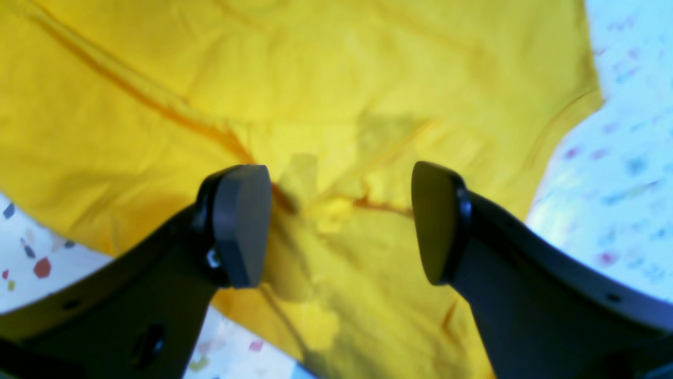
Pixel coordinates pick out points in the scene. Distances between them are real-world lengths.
Distance of the point at (418, 89) relative to the point at (373, 215)?
10.0 centimetres
Distance of the point at (468, 228) from the lens?
7.9 centimetres
Work out how far the point at (373, 215) is from the camera's viewpoint.
20.2 centimetres
What's the depth of the point at (214, 357) in this frame?
18.6 centimetres
Could you estimate how far the point at (258, 128) is from the camera?
20.5 centimetres
whether the point at (520, 241) is farther from the viewer than the point at (212, 46)
Reply YES or NO.
NO
